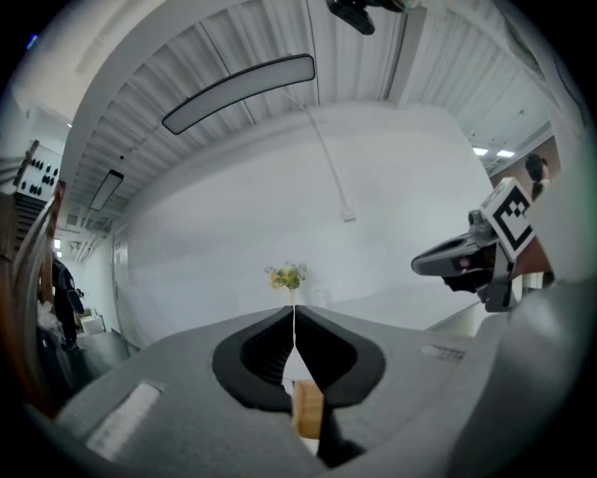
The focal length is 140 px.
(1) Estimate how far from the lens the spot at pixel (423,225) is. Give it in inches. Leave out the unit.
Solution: 33.7
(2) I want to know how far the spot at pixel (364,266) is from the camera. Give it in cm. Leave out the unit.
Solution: 89.4
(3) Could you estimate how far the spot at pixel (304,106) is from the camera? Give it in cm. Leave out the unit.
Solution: 122.0
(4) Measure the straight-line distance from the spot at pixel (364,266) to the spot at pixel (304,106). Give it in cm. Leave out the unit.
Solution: 170.3
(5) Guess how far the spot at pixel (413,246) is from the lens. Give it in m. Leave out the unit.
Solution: 0.849
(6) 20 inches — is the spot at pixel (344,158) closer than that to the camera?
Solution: Nope
